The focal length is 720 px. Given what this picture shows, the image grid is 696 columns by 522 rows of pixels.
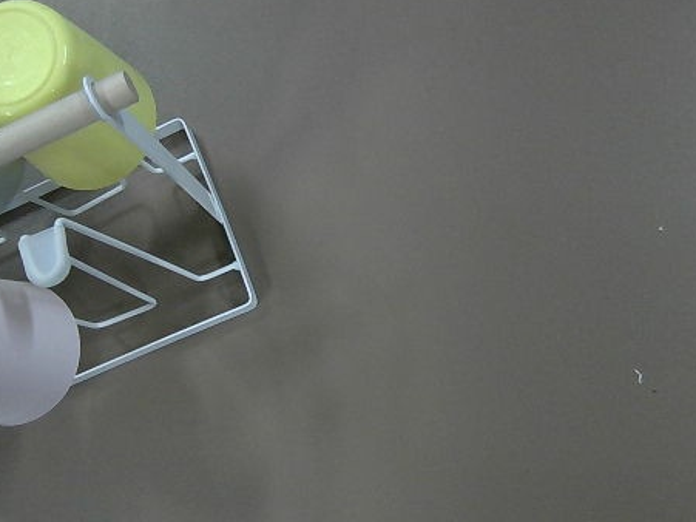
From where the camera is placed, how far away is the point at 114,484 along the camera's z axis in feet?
1.41

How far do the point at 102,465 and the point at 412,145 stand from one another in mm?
277

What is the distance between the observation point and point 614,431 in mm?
406

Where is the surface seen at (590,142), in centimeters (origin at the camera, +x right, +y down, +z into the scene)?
(14.4, -7.0, 44.1)

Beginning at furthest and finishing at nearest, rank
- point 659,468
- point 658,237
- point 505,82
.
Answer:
point 505,82
point 658,237
point 659,468

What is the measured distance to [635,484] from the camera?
0.40 metres

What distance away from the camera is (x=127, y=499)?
0.43 meters

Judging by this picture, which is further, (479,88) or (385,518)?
(479,88)

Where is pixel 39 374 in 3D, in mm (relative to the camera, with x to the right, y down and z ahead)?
(-149, 55, 337)

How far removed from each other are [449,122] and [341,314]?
0.446ft

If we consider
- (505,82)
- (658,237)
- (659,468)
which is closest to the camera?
(659,468)

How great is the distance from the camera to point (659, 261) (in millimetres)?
422

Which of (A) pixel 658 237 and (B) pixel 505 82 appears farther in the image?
(B) pixel 505 82

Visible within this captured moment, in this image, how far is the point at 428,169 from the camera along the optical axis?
44.9 cm

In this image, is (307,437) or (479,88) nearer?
(307,437)

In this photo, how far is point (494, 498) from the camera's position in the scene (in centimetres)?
40.5

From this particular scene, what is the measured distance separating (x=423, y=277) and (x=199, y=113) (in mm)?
182

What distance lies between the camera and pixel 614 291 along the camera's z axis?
0.42 metres

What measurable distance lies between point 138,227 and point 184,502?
17.6 centimetres

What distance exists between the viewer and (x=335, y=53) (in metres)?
0.47

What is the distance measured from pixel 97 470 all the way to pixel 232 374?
10.4cm

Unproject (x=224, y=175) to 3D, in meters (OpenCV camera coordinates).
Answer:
(-0.080, -0.055, 0.463)

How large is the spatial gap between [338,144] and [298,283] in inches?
3.62
